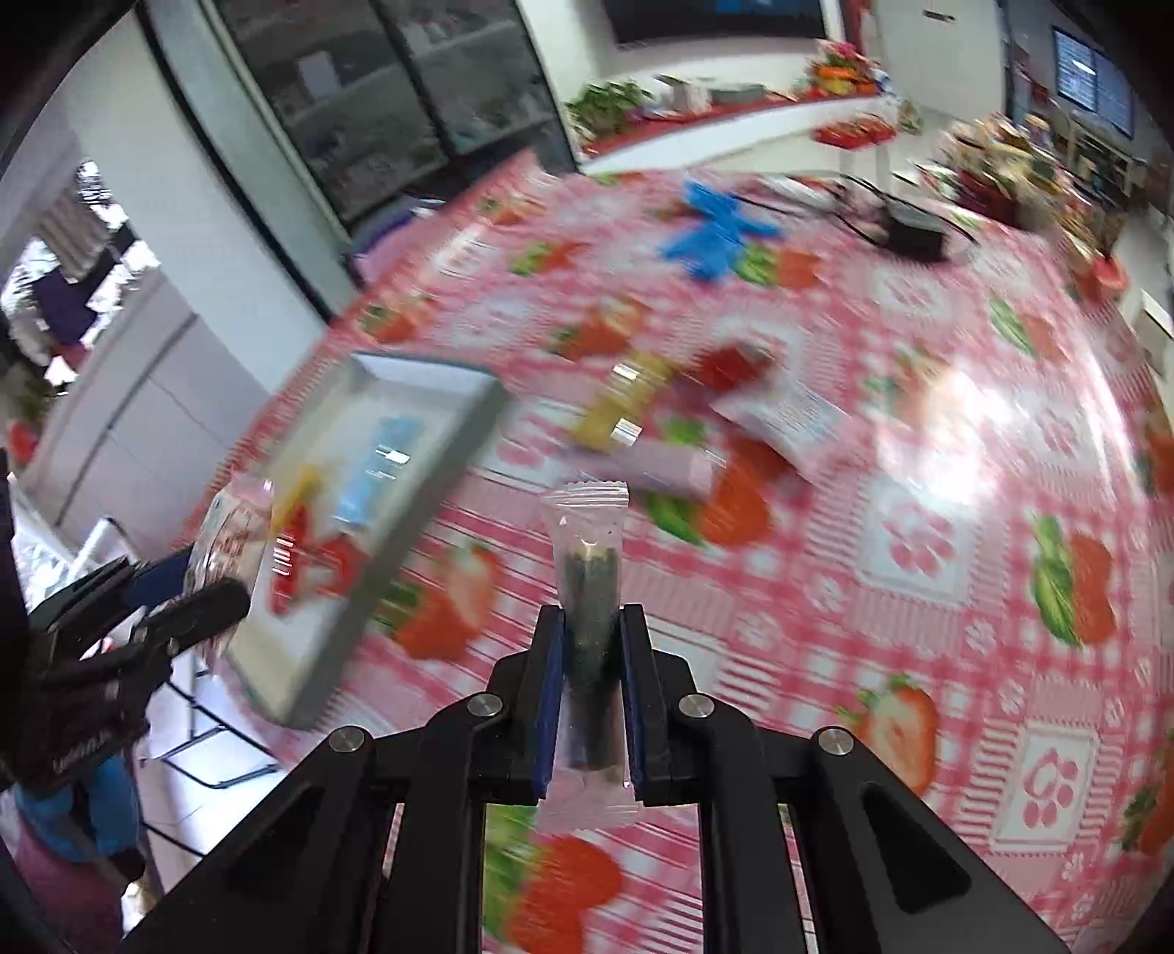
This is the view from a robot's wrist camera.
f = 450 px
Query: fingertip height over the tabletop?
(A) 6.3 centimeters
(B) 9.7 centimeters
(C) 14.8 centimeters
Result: B
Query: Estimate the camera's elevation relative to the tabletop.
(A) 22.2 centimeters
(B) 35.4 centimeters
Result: A
